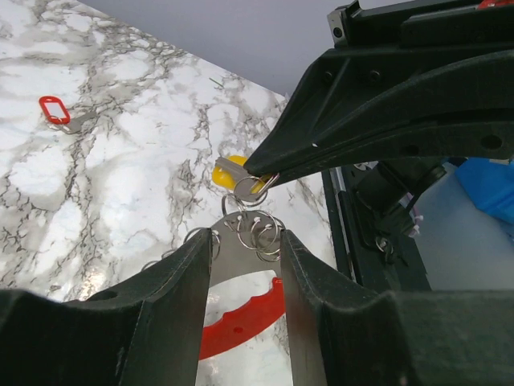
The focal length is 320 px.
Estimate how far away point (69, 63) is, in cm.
41.7
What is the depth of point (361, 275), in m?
0.396
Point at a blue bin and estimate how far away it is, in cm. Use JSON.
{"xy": [487, 181], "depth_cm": 68.8}
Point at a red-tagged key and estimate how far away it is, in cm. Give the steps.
Pixel: (56, 112)
Edges: (45, 115), (63, 105)
Size in the image = sqrt((63 - 45)^2 + (115 - 105)^2) = 21 px
Physical size ≈ 2.4 cm
Distance from the camera = focal length * physical size / size in the image = 320 * 2.4 / 21 = 36.6 cm
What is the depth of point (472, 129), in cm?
13.3
